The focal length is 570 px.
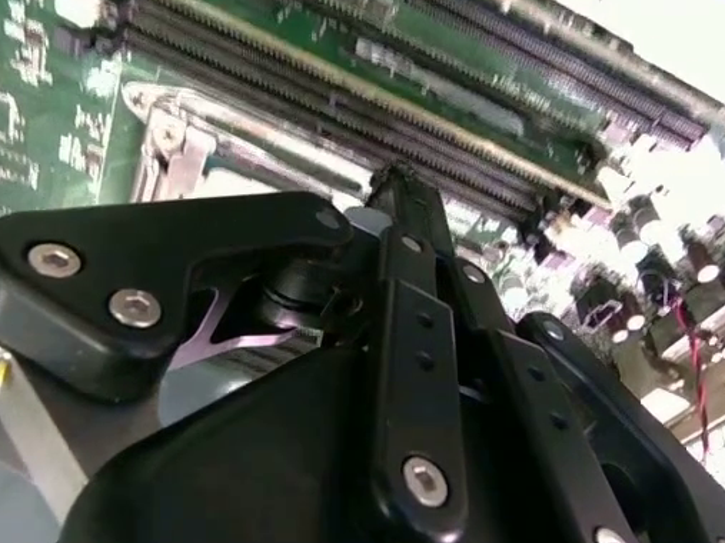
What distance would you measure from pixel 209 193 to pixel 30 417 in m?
0.121

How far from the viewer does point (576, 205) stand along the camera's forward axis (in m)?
0.164

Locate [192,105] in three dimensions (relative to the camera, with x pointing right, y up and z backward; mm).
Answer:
(-51, 50, -169)

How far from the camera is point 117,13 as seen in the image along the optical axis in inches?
5.61

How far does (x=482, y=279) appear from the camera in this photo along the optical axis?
0.133m

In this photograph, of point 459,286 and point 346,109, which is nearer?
point 459,286

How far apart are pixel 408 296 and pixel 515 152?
58 millimetres

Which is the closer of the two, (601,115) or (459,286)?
(459,286)

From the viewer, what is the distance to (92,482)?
59 mm

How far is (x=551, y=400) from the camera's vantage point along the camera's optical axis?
0.297 feet

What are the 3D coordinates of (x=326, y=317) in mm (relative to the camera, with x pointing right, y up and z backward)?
(-7, -9, -116)

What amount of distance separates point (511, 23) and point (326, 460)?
0.115 meters

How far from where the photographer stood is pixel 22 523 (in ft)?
1.102

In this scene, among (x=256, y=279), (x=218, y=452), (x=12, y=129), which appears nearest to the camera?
(x=218, y=452)

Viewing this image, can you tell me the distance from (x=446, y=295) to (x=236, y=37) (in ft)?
0.302

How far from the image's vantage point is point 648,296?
7.33 inches

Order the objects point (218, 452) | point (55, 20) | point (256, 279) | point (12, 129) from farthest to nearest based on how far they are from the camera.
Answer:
point (12, 129) > point (55, 20) > point (256, 279) > point (218, 452)

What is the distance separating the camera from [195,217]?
0.096 meters

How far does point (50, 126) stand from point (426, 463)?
0.173 meters

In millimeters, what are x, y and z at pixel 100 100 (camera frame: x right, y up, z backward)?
(-82, 53, -173)

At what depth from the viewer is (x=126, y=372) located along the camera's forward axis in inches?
2.82

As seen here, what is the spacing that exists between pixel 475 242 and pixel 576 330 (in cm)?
5.9

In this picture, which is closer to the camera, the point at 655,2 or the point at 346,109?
the point at 655,2
